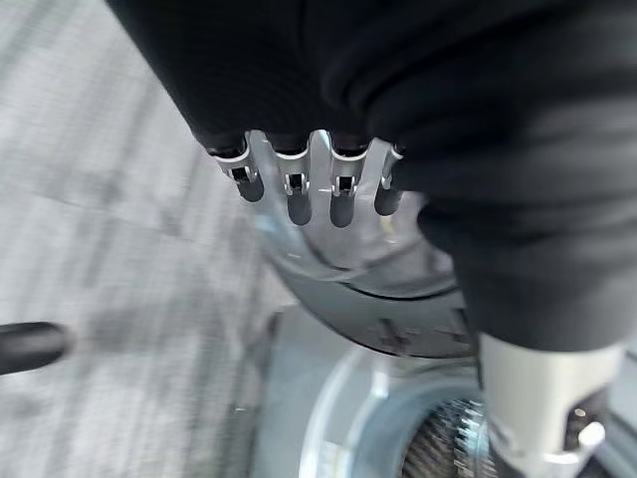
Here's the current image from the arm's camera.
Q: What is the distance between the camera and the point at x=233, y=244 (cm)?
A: 62.1 centimetres
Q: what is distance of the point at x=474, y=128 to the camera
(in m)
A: 0.054 metres
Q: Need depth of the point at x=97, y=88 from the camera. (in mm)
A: 533 millimetres
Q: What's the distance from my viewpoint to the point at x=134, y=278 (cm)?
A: 51.3 centimetres
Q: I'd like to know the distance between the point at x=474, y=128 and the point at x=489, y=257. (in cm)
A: 2.4 centimetres
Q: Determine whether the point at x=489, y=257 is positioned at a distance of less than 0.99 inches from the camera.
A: nope
